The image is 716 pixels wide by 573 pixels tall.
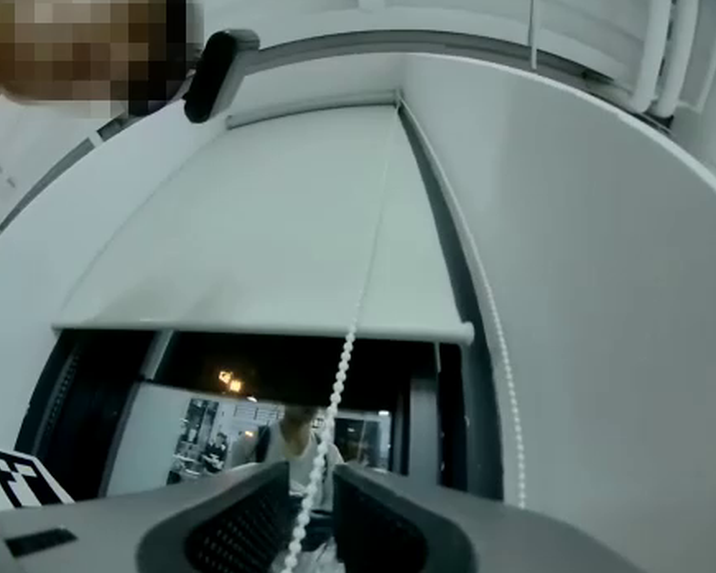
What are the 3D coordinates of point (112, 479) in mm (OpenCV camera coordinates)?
(-570, 432, 289)

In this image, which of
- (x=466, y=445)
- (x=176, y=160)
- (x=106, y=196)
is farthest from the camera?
(x=176, y=160)

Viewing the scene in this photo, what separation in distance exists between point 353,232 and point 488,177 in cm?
17.9

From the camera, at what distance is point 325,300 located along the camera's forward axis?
263 millimetres

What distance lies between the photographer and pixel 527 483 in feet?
0.450

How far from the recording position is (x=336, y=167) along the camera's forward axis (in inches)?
20.25

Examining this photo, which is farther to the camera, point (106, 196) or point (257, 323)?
point (106, 196)

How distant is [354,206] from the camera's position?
0.394 meters

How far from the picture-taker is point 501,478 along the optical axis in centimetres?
16.5

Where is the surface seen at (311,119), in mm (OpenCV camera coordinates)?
(-149, -631, 867)

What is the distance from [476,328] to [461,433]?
0.378 feet

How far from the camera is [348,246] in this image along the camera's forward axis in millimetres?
326

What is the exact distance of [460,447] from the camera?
0.199 m

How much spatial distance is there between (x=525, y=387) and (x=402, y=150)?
1.809 ft

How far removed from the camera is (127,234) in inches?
17.26

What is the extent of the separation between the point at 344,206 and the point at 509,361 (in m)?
0.310

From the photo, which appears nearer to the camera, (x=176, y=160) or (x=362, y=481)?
(x=362, y=481)

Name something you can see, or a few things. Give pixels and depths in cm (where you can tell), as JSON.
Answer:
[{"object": "blind", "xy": [264, 239], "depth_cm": 34.8}, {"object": "window", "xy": [237, 404]}, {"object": "bead chain", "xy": [339, 381]}]
